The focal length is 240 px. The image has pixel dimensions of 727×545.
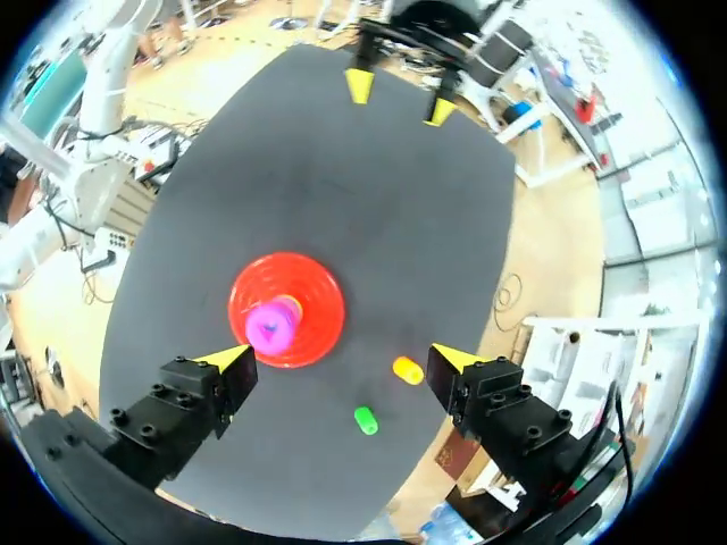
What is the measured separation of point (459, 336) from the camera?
15.73 inches

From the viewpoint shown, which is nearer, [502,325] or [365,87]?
[365,87]

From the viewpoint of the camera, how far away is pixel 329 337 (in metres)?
0.339

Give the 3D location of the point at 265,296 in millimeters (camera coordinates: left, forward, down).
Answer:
(120, 324, 45)

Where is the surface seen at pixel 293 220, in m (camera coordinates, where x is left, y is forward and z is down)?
(0.088, 0.364, -0.069)

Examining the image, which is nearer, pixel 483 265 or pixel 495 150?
pixel 483 265

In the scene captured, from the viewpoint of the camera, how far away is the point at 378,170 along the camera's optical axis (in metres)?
0.400

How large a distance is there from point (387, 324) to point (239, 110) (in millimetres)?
485

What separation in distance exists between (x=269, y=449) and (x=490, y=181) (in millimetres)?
699

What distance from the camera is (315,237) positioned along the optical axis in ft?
1.209

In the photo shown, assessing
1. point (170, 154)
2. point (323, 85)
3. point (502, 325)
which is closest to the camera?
point (323, 85)

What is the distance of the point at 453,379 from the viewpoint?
8.4 cm

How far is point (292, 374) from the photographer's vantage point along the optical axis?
0.341m

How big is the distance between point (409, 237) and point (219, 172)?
0.347 meters

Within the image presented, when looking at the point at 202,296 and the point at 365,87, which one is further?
the point at 202,296

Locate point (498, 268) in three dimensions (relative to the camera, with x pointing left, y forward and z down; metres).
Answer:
(-0.306, 0.431, 0.007)

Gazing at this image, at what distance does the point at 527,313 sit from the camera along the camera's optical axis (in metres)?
1.321

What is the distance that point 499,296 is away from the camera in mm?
1276

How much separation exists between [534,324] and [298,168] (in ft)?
5.536

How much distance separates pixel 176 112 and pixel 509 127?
2.190 m

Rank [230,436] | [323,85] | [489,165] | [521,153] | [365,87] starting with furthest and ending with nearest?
[521,153] > [489,165] > [323,85] > [230,436] > [365,87]

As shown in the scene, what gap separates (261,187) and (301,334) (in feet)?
0.782

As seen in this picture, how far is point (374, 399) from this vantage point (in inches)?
14.19
